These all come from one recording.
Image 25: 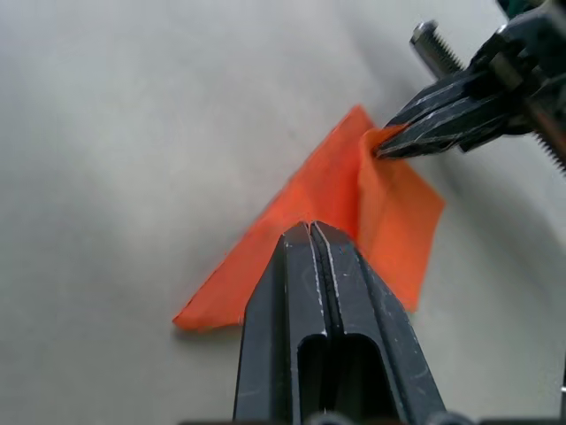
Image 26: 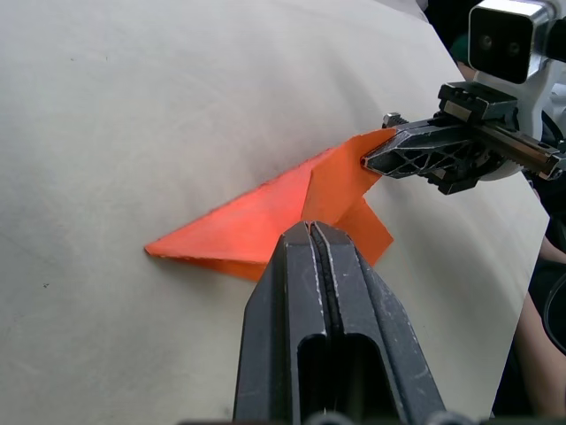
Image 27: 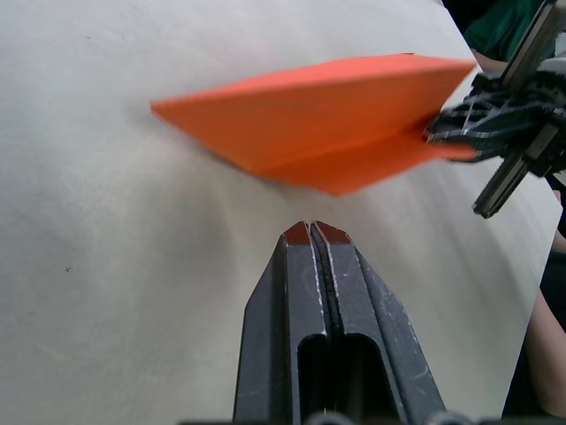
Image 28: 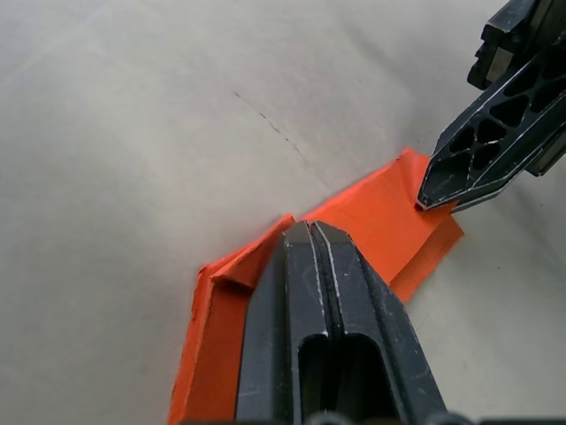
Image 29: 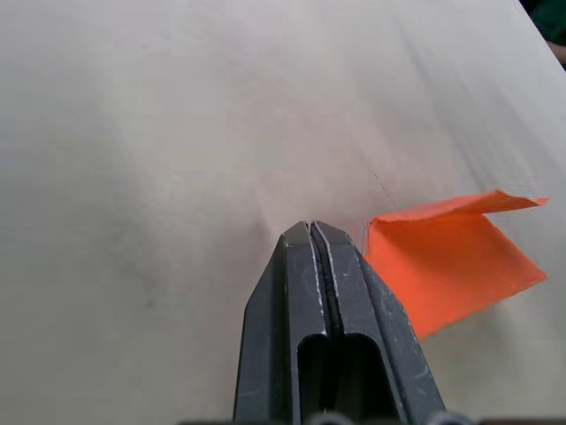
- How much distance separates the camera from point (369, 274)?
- 7.2 cm
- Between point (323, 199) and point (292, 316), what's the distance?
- 8.5 cm
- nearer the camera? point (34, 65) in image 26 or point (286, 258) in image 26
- point (286, 258) in image 26
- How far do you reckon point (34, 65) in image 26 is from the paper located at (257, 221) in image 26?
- 11.1 cm
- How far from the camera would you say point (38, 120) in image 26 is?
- 13.0 cm
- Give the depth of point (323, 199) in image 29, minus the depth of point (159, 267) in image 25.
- 4.3 cm
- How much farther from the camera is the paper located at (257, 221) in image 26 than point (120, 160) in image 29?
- 5.5 cm
